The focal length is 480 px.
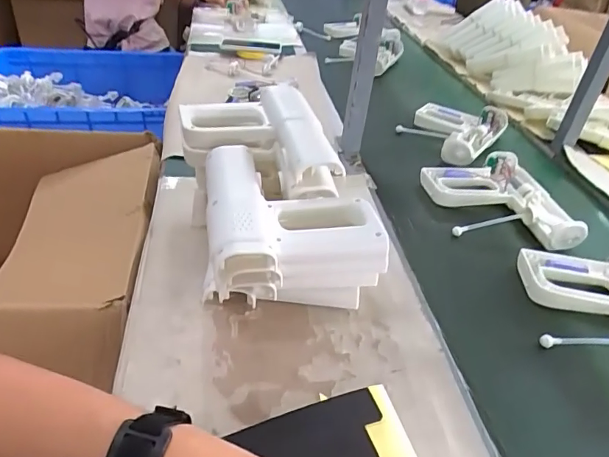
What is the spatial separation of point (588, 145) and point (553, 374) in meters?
0.578

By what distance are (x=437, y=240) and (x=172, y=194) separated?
401mm

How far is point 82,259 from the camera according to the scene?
0.756 m

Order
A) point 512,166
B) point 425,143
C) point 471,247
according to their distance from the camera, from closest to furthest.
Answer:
point 471,247 < point 512,166 < point 425,143

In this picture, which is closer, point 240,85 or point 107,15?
point 240,85

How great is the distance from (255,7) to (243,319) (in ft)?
5.051

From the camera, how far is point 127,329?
1.702ft

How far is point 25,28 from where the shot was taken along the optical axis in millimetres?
1888

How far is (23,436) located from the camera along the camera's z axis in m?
0.307

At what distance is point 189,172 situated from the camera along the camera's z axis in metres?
0.769

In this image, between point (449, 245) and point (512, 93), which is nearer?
point (449, 245)

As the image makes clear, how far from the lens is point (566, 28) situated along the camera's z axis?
4.004 feet

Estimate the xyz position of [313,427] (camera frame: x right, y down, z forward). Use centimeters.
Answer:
(0.8, 17.0, 41.2)

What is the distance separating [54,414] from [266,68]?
103.1cm

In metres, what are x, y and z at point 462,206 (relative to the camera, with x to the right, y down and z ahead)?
(0.253, -0.036, 0.773)

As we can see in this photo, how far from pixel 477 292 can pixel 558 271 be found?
10.6 cm

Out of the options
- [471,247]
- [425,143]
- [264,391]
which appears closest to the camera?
[264,391]

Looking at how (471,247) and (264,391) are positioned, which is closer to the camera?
(264,391)

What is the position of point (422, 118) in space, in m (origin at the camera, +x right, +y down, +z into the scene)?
(0.258, -0.242, 1.057)

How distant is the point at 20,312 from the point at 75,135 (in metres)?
0.461

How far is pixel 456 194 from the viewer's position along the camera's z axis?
0.776 m

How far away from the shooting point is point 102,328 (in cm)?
54.7

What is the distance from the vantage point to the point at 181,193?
710mm
